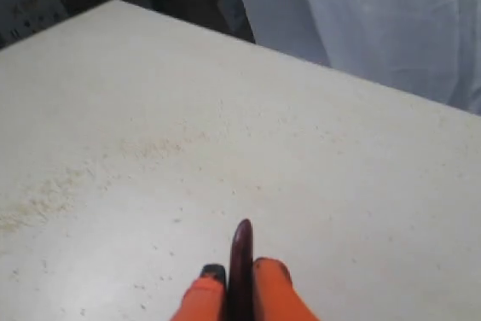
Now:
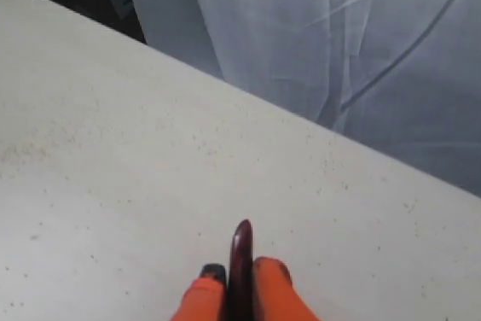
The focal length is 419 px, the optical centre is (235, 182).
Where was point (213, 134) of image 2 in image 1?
[336, 123]
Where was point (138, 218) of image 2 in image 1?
[267, 204]
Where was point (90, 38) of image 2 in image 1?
[212, 46]
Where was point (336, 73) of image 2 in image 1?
[466, 57]
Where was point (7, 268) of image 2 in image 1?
[154, 246]
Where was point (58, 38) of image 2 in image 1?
[184, 49]
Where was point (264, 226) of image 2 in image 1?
[398, 211]
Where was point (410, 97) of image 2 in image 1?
out of view
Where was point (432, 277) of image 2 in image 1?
out of view
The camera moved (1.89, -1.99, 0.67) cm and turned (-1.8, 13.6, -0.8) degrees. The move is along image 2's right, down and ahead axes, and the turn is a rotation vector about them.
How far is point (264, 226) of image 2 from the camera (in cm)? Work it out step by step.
Same point in image 1: (398, 211)
Lens distortion: small
Without the rotation = (398, 211) rotated by (1.8, -13.6, 0.8) degrees = (291, 198)
Parallax in y = 198 - 226 = -28 px
Pixels from centre = 198 - 182 = 16 px
Depth = (focal length * move down - pixels from centre * move ahead) / parallax = (419 * (-1.99) - 16 * 0.67) / (-28) = (-833.81 - 10.72) / (-28) = -844.53 / (-28) = 30.2 cm
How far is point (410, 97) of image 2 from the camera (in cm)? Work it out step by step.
Same point in image 1: out of view, so can't triangulate
Depth by eye ~ 44.3 cm
